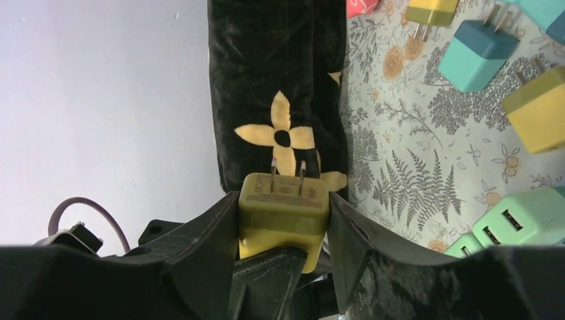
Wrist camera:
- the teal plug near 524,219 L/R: right
